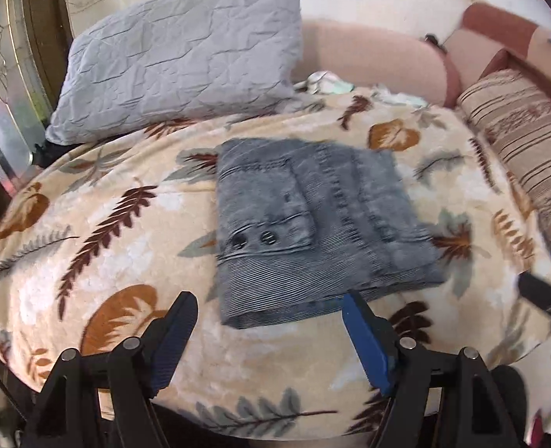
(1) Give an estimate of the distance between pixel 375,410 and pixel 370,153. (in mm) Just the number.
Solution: 294
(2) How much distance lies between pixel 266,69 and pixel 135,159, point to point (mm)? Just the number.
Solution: 311
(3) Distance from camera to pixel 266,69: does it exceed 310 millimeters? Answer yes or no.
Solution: yes
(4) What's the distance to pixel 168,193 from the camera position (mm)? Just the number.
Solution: 325
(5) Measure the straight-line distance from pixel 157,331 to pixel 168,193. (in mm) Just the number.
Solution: 288
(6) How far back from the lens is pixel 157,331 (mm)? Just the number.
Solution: 74
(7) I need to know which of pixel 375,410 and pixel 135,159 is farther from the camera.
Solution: pixel 135,159
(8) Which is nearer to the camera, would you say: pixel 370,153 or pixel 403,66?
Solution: pixel 370,153
